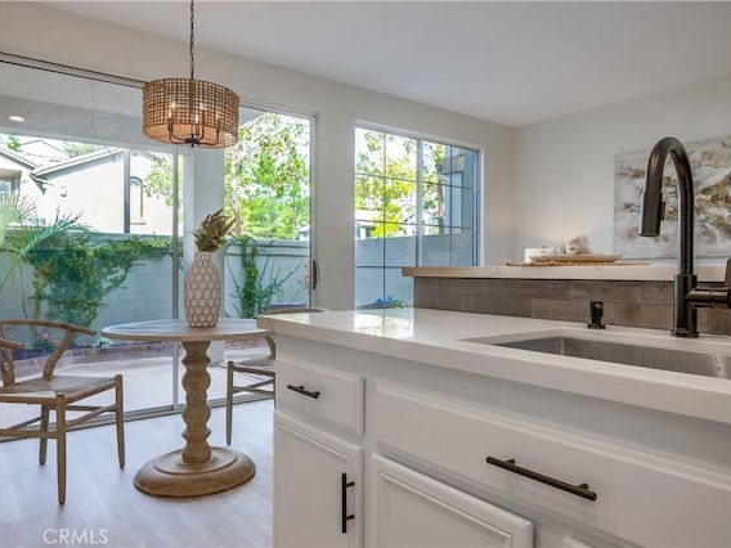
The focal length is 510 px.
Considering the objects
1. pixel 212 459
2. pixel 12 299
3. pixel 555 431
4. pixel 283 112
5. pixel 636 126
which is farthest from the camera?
pixel 636 126

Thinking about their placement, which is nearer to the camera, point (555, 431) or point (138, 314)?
point (555, 431)

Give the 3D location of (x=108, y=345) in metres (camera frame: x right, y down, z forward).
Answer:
(-1.71, 0.48, 3.38)

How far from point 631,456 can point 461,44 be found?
3.60m

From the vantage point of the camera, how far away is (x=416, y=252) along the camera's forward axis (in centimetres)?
514

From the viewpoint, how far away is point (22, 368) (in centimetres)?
306

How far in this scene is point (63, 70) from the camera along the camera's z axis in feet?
10.5

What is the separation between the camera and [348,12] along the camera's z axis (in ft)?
10.5

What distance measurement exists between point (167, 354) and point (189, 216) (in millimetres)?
1002

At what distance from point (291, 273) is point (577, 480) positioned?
3.61m

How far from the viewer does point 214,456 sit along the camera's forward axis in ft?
8.37

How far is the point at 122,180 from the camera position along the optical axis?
3.45 meters

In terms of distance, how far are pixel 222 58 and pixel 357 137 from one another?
1.37m

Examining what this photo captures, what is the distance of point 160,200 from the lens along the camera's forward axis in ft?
11.7

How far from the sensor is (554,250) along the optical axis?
1602 millimetres

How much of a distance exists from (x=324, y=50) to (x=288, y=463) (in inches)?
129

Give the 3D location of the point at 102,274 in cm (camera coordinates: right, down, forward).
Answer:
(-174, 0, 334)

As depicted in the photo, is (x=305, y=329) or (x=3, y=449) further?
(x=3, y=449)

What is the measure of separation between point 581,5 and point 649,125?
208 centimetres

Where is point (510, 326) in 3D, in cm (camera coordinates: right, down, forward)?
(36, 13, 129)

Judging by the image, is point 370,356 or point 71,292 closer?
point 370,356

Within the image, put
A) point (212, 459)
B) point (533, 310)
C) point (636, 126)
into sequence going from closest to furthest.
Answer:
point (533, 310)
point (212, 459)
point (636, 126)

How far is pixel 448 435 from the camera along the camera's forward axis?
0.86 m
